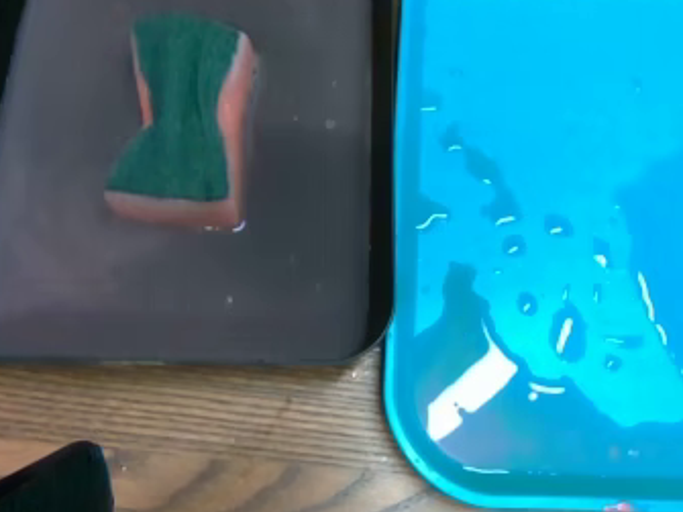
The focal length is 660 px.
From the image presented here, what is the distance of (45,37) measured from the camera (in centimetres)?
33.2

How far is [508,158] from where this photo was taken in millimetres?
320

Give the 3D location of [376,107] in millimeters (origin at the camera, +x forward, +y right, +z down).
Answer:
(324, 18, -73)

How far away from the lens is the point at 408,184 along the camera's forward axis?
0.313 metres

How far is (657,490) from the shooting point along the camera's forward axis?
0.860ft

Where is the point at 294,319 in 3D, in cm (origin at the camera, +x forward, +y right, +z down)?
(29.2, -1.9, 2.7)

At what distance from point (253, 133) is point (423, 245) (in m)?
0.096

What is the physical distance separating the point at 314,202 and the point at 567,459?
159mm

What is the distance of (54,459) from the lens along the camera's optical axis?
9.0 centimetres

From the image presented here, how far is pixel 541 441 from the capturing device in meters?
0.276

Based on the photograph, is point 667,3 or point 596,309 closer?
point 596,309

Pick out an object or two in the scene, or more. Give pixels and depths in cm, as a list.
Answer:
- green-and-orange sponge (186,119): 29.2 cm

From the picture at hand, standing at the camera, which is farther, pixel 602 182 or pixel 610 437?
pixel 602 182

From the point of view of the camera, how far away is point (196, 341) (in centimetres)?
28.9

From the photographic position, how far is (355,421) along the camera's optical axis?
27.8 cm

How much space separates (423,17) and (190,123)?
137mm

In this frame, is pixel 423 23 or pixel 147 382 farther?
pixel 423 23

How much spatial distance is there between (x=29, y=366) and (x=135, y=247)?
0.062 m
